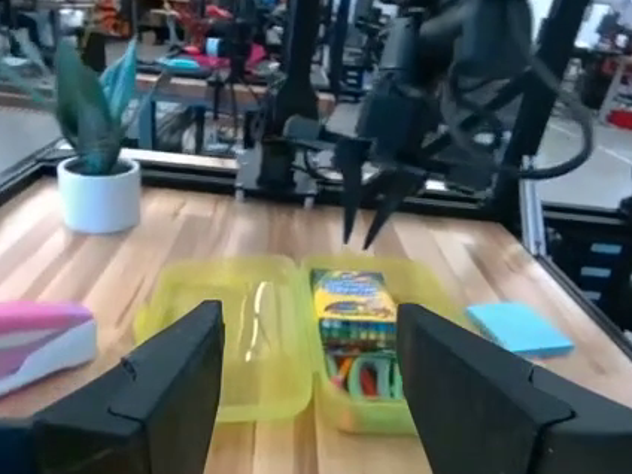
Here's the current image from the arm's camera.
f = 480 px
farther one between the point at x=137, y=368 and the point at x=525, y=118 - the point at x=525, y=118
the point at x=500, y=295 vs the point at x=297, y=57 farther - the point at x=297, y=57
depth at the point at x=206, y=212 - 27 in
farther object (the point at x=447, y=149 | the point at x=313, y=109) - the point at x=313, y=109
real distance the point at x=525, y=118 to the point at x=313, y=109 - 12 in
